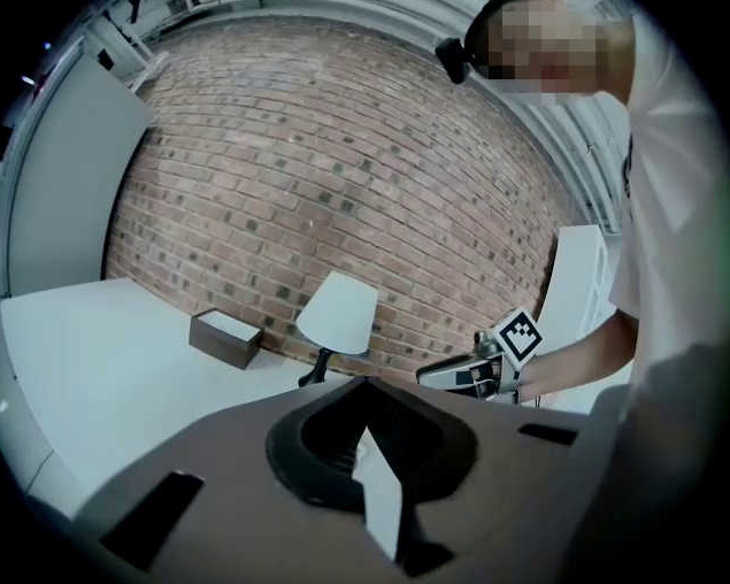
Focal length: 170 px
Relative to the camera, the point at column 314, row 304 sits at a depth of 16.6 in.
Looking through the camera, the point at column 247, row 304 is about 21.1 in away.
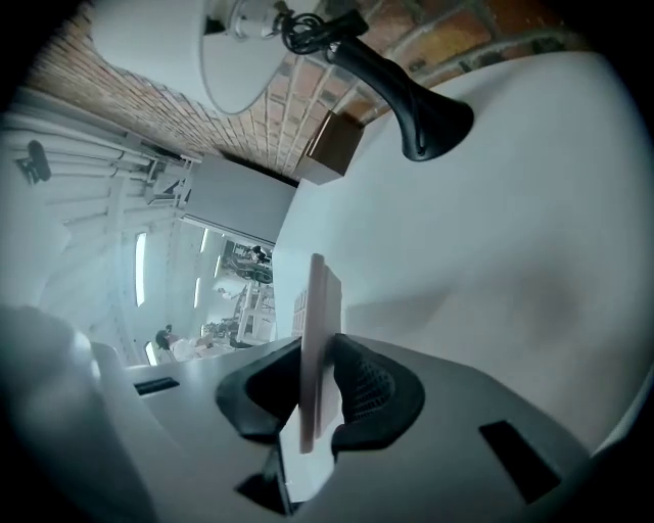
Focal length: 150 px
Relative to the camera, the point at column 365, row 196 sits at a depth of 9.0 in.
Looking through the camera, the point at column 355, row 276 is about 8.0 in away.
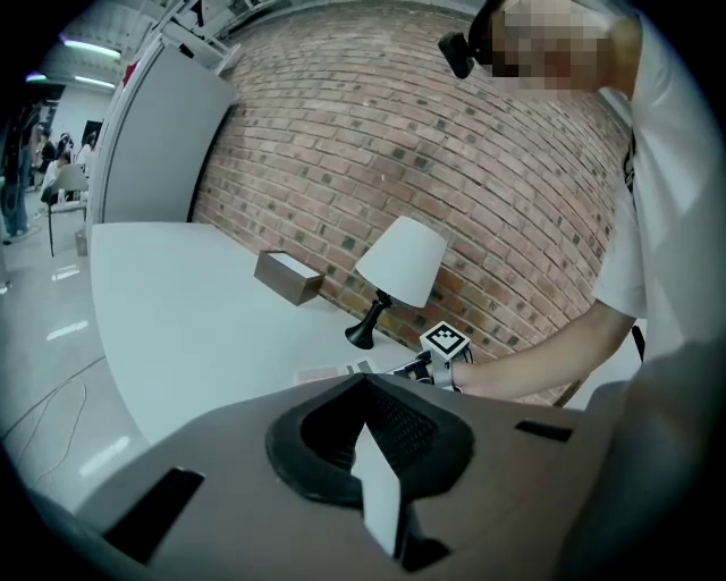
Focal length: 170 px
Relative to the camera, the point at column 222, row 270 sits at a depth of 17.7 in.
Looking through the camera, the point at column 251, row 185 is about 24.0 in away.
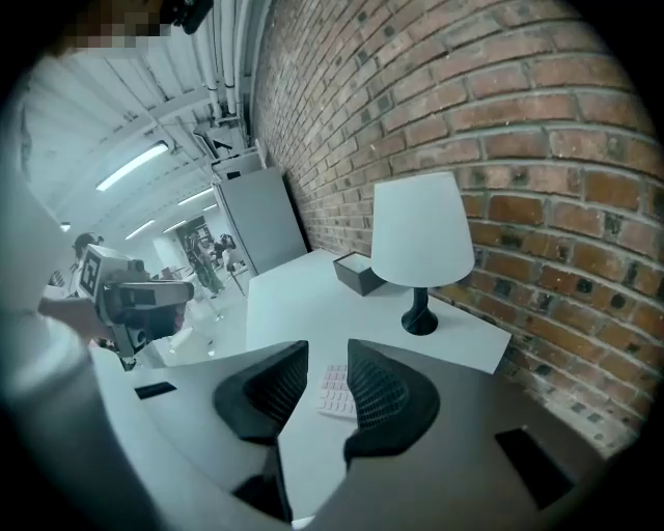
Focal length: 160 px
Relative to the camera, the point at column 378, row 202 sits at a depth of 11.0 in.
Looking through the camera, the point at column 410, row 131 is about 11.2 in away.
